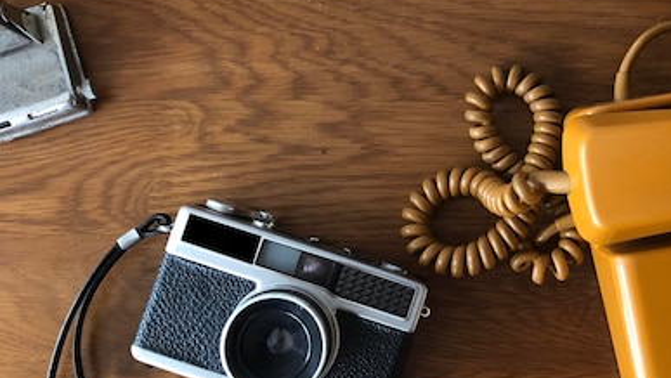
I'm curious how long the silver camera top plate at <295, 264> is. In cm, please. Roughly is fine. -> 11cm.
